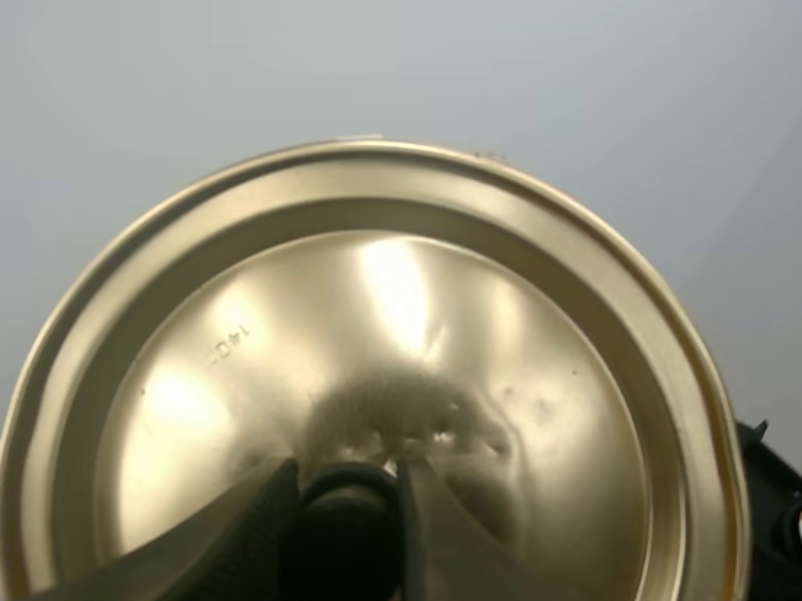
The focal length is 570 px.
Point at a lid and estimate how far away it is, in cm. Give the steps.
Pixel: (358, 298)
Endpoints: (35, 346), (734, 441)
Size in pixels = sqrt((734 - 35)^2 + (441 - 346)^2) = 705 px
Actual size: about 16.2 cm
Distance from the camera = focal length * actual size / size in pixels = 570 * 16.2 / 705 = 13.1 cm
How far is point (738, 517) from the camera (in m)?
0.124
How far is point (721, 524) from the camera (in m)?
0.125
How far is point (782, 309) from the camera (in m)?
0.534
